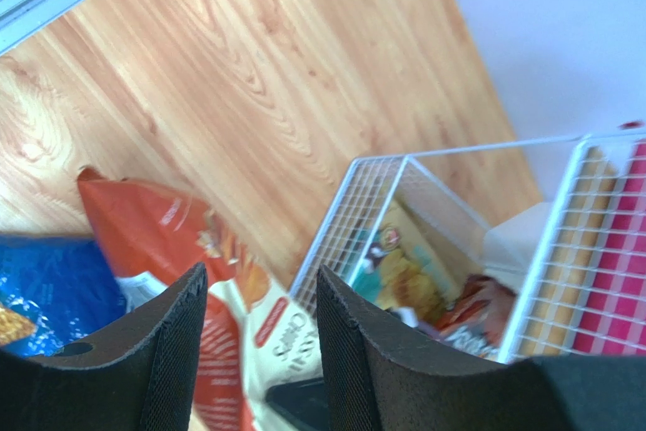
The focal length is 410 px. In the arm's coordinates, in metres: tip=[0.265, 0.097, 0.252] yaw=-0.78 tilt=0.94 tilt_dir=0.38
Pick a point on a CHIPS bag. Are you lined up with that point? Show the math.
CHIPS bag: at (161, 233)
Spot straight below the gripper: (163, 240)
Gap right in the image ≈ -0.001 m
Gap up in the image ≈ 0.005 m
Image right, in the arm's axes = (cos(yaw), sin(yaw)) = (cos(-0.78), sin(-0.78)) = (0.711, -0.703)
Image up, in the arm's axes = (-sin(yaw), cos(yaw)) = (0.703, 0.711)
Move = gap right × image right + gap up × image up = -0.001 × (0.711, -0.703) + 0.005 × (0.703, 0.711) = (0.003, 0.004) m
New position = tip + move = (0.265, 0.097) + (0.003, 0.004) = (0.268, 0.101) m
Distance to move = √(0.003² + 0.004²) = 0.005 m
Lined up (within 0.02 m)? 0.005 < 0.02, so yes
